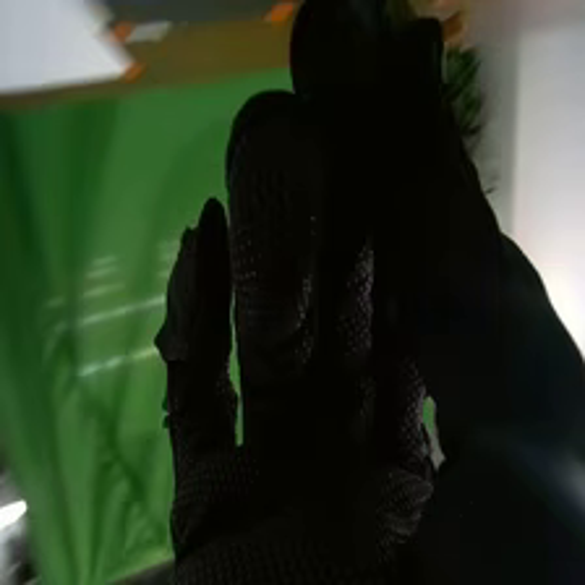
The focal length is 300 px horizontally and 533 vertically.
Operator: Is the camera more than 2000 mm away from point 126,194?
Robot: no
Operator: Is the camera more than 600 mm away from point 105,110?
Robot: yes
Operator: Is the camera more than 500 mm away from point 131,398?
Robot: yes
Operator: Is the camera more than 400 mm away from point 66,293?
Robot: yes
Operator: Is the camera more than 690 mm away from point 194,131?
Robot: yes
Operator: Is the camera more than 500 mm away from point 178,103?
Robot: yes
